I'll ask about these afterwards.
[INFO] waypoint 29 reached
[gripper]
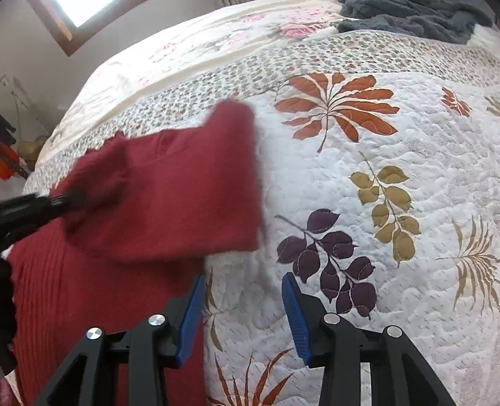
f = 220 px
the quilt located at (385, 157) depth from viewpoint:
7.1 inches
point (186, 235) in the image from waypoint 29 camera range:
6.8 inches
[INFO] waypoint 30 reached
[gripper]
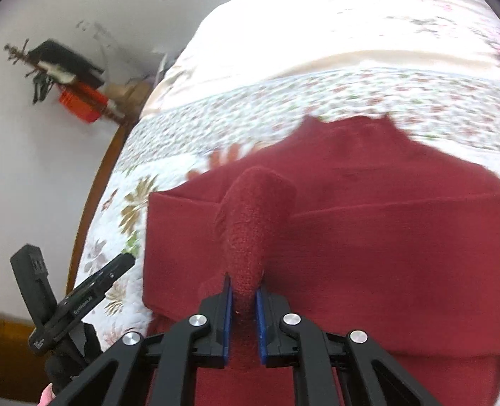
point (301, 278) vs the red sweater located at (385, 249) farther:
Point (301, 278)
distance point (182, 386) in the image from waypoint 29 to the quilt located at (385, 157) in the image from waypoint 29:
10.9 inches
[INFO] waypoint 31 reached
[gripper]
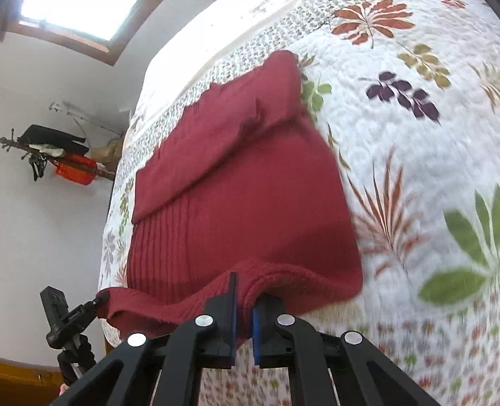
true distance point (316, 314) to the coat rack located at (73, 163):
93.7 inches
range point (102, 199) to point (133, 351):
101.0 inches
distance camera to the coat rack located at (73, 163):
63.9 inches
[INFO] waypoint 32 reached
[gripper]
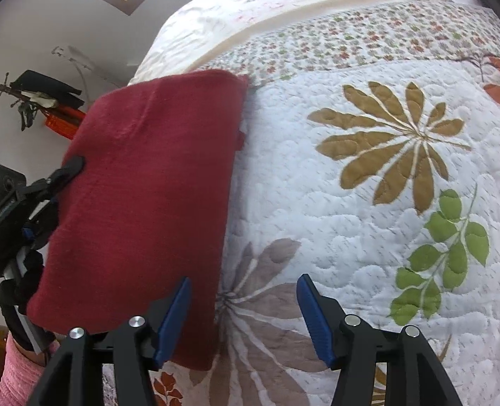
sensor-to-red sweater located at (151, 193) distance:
6.2 inches
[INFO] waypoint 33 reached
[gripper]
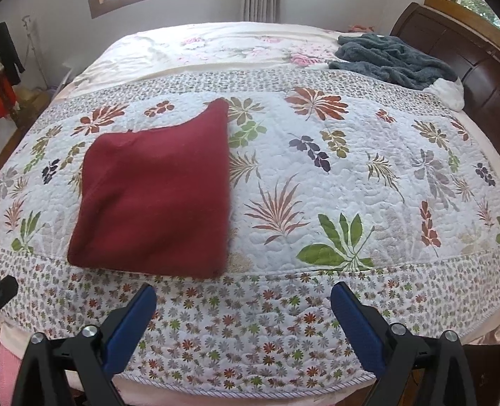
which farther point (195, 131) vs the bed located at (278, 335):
Point (195, 131)
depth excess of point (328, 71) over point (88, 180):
13.6 inches
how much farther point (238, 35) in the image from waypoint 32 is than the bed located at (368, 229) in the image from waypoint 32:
8.7 inches
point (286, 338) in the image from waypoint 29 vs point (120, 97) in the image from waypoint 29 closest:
Point (286, 338) in the image from waypoint 29
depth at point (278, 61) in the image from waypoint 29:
13.1 inches
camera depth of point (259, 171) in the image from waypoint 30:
5.4 inches
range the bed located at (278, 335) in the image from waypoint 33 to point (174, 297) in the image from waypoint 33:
5.5 inches
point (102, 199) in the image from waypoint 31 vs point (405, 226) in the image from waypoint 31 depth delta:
74.5 inches
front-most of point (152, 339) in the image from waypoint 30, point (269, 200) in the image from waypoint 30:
Point (152, 339) in the image from waypoint 30
